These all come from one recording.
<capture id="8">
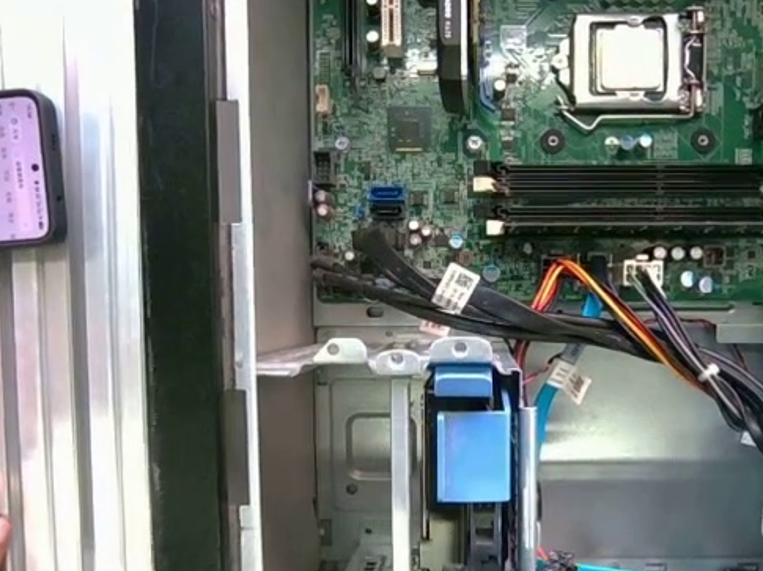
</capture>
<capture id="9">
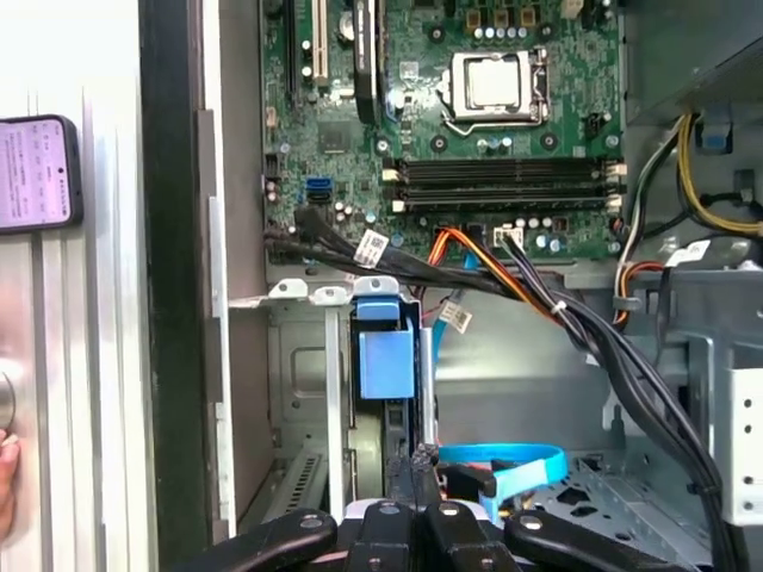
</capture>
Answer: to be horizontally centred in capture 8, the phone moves right.
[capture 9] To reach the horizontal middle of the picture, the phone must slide right.
